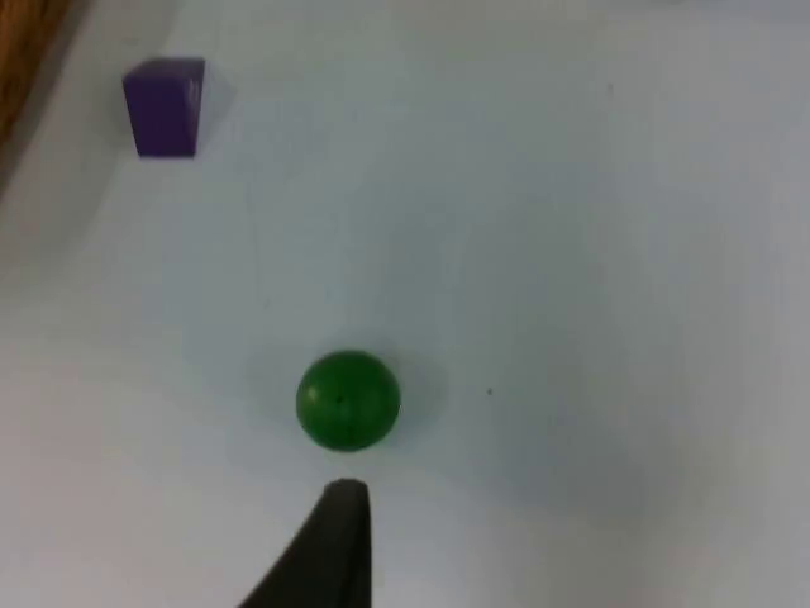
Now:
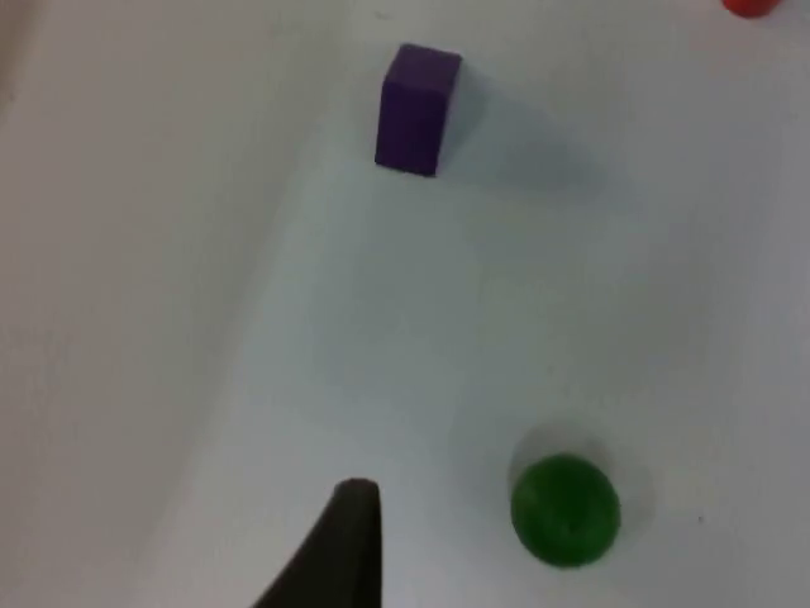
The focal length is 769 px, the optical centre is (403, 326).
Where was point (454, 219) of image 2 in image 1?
[220, 189]
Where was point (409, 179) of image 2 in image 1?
[174, 164]
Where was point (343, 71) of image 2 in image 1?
[103, 91]
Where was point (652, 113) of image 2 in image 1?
[374, 67]
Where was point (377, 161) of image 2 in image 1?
[140, 153]
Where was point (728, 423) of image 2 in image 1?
[495, 305]
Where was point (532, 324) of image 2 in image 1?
[305, 261]
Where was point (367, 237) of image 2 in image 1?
[144, 221]
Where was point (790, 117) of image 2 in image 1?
[490, 45]
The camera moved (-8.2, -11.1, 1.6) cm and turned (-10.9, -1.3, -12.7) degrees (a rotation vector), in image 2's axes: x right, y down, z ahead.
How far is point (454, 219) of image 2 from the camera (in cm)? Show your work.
In image 1: (220, 189)
Lens distortion: small
Corrected for the turn = (220, 189) rotated by (10.9, 1.3, 12.7) degrees = (281, -5)
Disparity in y = -5 - 219 = -224 px
Pixels from centre = -5 - 326 = -331 px
Depth = (focal length * move down - pixels from centre * move ahead) / disparity = (769 * (-11.1) - (-331) * 1.6) / (-224) = (-8535.9 - (-529.6)) / (-224) = -8006.3 / (-224) = 35.7 cm
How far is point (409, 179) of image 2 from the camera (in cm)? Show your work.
In image 1: (174, 164)
Lens distortion: small
Corrected for the turn = (174, 164) rotated by (10.9, 1.3, 12.7) degrees = (238, -43)
Disparity in y = -43 - 179 = -222 px
Pixels from centre = -43 - 326 = -369 px
Depth = (focal length * move down - pixels from centre * move ahead) / disparity = (769 * (-11.1) - (-369) * 1.6) / (-222) = (-8535.9 - (-590.4)) / (-222) = -7945.5 / (-222) = 35.8 cm
